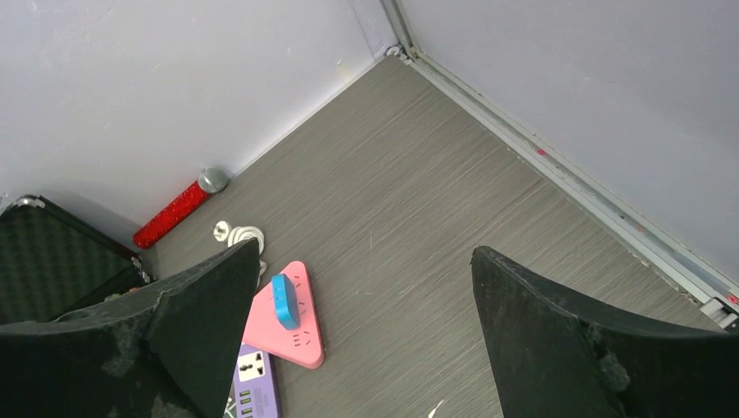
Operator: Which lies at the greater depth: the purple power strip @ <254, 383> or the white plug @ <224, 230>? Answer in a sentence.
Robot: As for the purple power strip @ <254, 383> and the white plug @ <224, 230>, the farther away is the white plug.
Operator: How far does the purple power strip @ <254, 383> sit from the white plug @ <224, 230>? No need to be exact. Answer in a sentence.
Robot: Taking depth into account, the white plug @ <224, 230> and the purple power strip @ <254, 383> are 0.26 m apart.
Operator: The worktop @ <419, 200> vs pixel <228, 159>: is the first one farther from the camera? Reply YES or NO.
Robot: NO
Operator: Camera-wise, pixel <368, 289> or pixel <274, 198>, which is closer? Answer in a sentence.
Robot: Between pixel <368, 289> and pixel <274, 198>, the one closer to the camera is pixel <368, 289>.
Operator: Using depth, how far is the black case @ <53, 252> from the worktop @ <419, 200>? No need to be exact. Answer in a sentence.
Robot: The segment joining the black case @ <53, 252> and the worktop @ <419, 200> has a length of 0.62 m.
